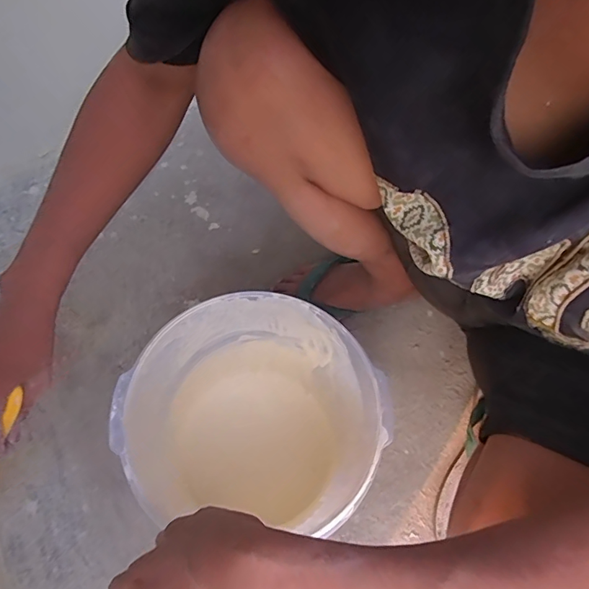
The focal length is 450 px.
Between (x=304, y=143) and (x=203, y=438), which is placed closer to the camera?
(x=304, y=143)

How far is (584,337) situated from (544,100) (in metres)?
0.132

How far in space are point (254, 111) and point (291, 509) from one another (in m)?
0.410

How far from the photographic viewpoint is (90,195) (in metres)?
0.368

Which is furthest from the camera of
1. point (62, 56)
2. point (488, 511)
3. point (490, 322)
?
point (62, 56)

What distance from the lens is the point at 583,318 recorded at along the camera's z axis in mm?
242

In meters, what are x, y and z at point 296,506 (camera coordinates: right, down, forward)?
(0.002, 0.232, 0.487)

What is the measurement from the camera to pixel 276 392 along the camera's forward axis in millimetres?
555

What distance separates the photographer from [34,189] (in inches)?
27.96

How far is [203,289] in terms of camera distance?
635 mm

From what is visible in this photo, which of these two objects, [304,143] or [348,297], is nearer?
[304,143]

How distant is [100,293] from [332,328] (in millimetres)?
378

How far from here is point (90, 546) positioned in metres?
0.479

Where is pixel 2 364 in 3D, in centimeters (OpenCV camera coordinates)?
(-23.2, 5.6, 35.6)

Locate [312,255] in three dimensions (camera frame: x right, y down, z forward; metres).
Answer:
(0.026, -0.056, 0.648)

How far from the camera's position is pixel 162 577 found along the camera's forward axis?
0.640ft

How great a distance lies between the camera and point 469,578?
0.159m

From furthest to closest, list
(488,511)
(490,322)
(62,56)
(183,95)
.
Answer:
(62,56), (490,322), (183,95), (488,511)

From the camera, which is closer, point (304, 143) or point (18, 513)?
point (304, 143)

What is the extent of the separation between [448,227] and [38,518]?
520 millimetres

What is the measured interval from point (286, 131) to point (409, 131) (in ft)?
0.234

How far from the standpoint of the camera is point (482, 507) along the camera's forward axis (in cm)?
25.2

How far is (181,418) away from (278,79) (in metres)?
0.413
